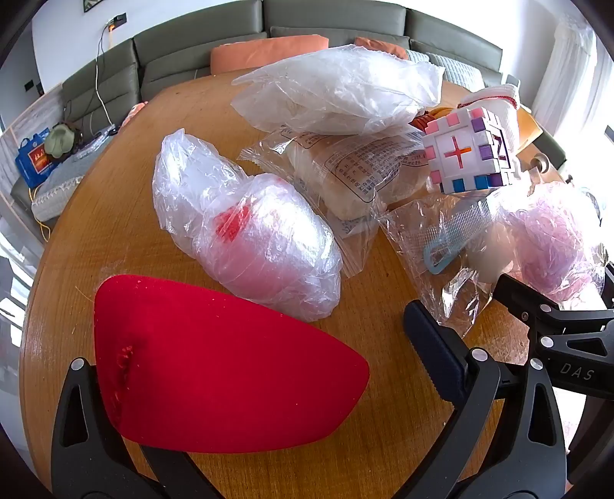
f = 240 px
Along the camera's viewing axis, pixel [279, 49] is 78.3 centimeters out.
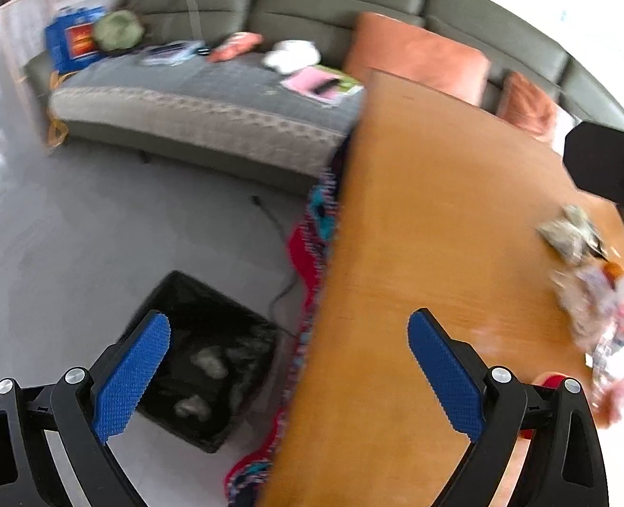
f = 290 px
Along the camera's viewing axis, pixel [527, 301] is 24.7 centimeters out.
